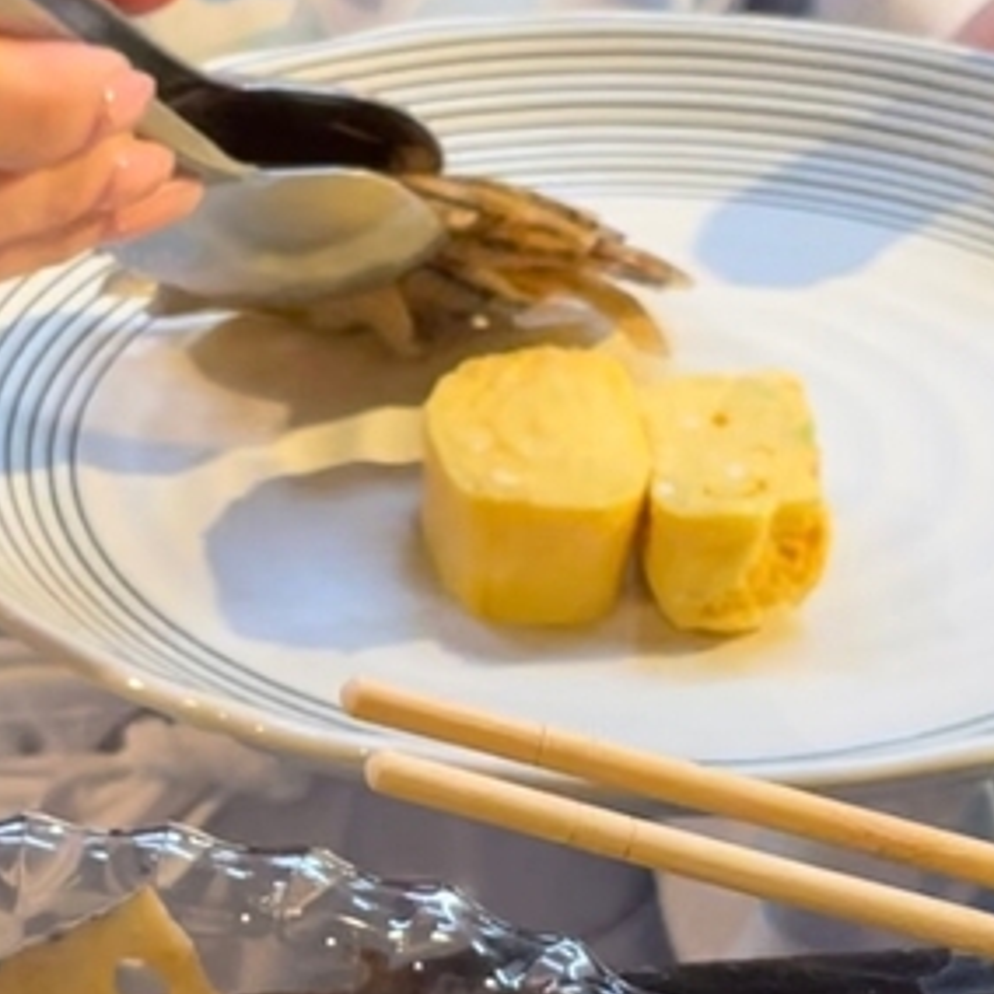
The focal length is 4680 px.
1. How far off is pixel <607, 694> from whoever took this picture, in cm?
69.5 cm
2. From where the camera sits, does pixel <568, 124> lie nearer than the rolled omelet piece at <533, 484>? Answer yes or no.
no
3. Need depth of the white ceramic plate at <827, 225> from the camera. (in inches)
31.5 in
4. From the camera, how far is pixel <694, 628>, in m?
0.709 m
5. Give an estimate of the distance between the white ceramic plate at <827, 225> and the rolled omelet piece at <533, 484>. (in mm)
115 mm
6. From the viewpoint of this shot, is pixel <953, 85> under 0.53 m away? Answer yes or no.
no
